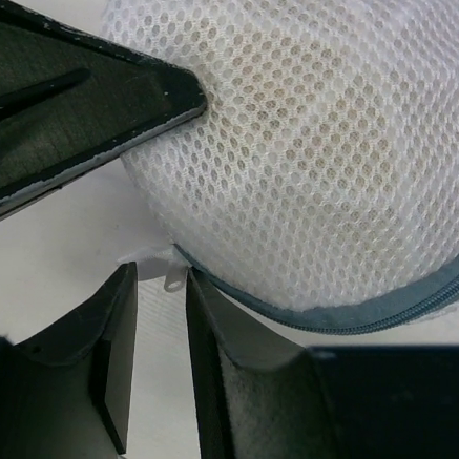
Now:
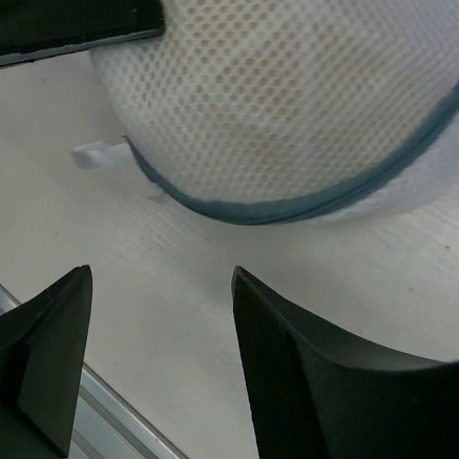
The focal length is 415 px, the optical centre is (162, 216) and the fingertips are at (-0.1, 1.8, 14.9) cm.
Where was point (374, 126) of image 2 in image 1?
out of view
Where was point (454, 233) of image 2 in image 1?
out of view
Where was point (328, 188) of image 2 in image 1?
[448, 264]
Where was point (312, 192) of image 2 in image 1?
[430, 273]
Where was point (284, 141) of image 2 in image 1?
[386, 216]
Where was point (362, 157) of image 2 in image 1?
out of view
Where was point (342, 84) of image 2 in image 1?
[440, 135]
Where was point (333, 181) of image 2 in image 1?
[452, 254]
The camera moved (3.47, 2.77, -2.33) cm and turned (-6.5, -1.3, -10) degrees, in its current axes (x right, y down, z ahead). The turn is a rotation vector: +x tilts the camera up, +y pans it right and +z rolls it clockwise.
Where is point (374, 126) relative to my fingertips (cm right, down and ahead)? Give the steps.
In image 1: out of view, so can't triangulate
Depth by eye ≈ 15.6 cm
Right of the camera = (x - centre x) * depth / focal length = (374 - 162) * 15.6 / 415 = 8.0 cm
Down from the camera = (y - centre y) * depth / focal length = (126 - 216) * 15.6 / 415 = -3.4 cm
Offset = (right, down, depth) - fingertips = (8.0, -3.4, 15.6) - (-0.1, 1.8, 14.9) = (8.1, -5.2, 0.7) cm
Between the fingers? no
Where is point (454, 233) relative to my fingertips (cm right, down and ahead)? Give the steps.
In image 1: out of view, so can't triangulate
Depth by eye ≈ 22.4 cm
Right of the camera ≈ 16.0 cm
Down from the camera ≈ 0.9 cm
Offset = (right, down, depth) - fingertips = (16.0, 0.9, 22.4) - (-0.1, 1.8, 14.9) = (16.1, -0.9, 7.5) cm
Between the fingers? no
